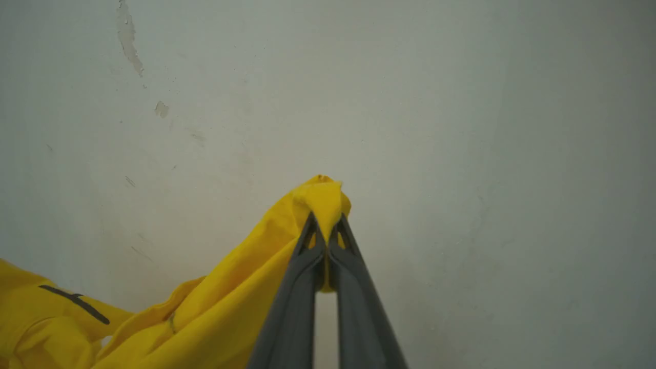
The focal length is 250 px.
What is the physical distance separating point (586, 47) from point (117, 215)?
520 millimetres

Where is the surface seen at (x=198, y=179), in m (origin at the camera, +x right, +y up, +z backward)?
(-0.145, 0.005, -0.285)

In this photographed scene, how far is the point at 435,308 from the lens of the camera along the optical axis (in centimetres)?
27.1

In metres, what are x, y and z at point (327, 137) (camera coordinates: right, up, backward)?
(0.001, 0.046, -0.253)

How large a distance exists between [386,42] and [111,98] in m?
0.304

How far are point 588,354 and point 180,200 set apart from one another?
0.496 metres

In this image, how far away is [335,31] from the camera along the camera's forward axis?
0.230 m

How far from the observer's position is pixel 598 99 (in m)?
0.211

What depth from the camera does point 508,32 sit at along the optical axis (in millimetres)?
210

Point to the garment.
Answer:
[220, 302]

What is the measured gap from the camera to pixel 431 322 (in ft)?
0.903

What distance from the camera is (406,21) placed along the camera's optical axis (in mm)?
220

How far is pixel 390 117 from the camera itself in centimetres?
23.9

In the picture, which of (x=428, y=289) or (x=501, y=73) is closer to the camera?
(x=501, y=73)

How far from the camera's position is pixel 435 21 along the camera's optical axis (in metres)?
0.217

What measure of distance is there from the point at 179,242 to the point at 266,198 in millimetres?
126

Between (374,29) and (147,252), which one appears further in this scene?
(147,252)
